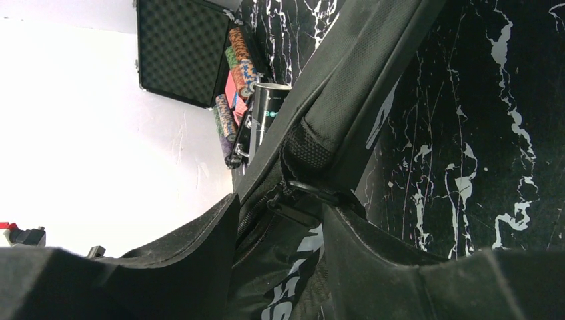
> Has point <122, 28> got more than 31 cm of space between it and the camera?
yes
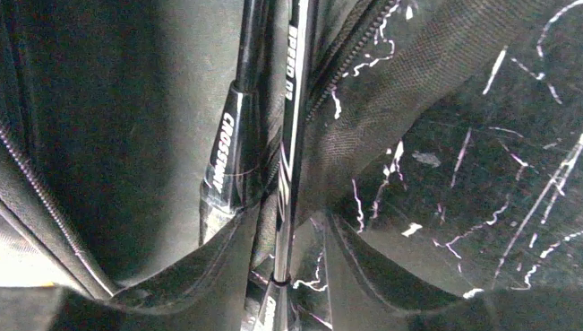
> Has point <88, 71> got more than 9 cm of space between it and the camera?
yes
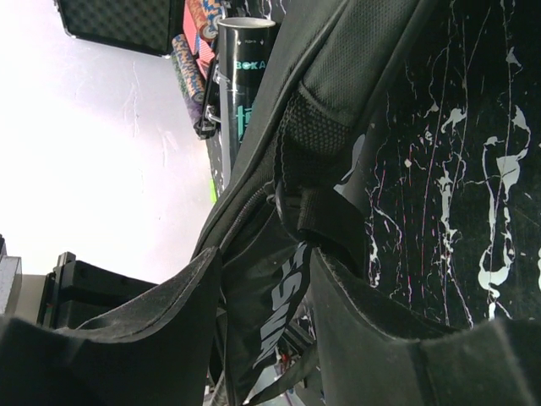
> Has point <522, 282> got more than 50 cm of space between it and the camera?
no
